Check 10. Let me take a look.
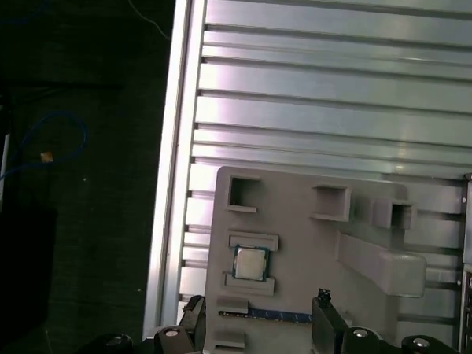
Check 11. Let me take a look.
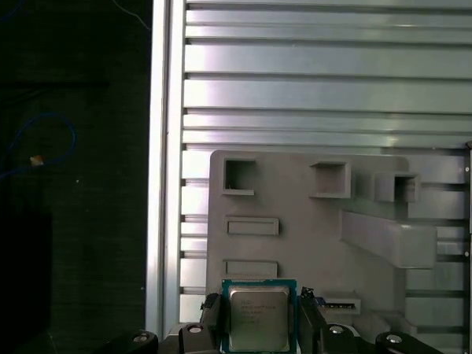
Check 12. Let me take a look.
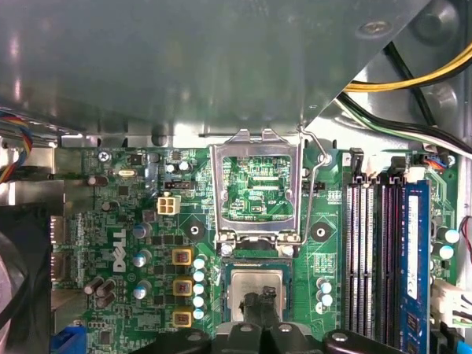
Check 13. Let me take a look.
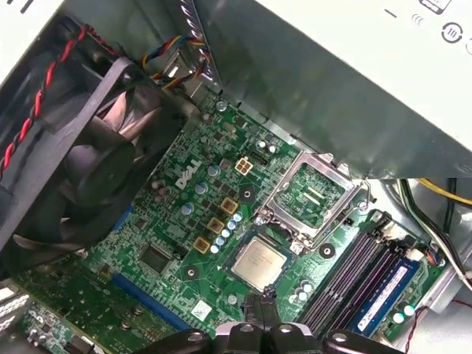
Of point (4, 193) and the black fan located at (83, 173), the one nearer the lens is point (4, 193).
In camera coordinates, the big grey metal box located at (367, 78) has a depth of 0.10 m.
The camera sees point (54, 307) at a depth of 0.17 m.
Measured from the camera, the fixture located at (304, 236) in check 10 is 0.35 m away.
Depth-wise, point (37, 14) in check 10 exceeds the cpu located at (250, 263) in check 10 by 0.97 m.
